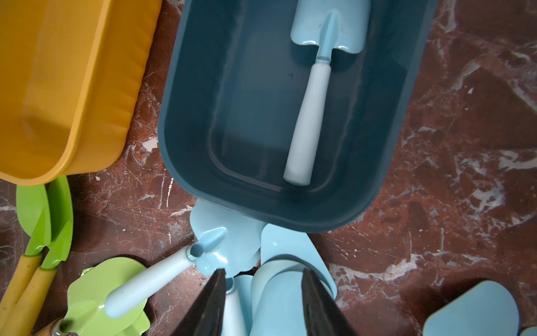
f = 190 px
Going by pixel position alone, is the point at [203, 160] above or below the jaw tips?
above
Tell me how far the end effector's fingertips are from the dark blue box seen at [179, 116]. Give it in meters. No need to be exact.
0.13
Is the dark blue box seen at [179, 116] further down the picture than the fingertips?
no
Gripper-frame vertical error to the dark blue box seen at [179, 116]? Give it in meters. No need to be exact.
up 0.05
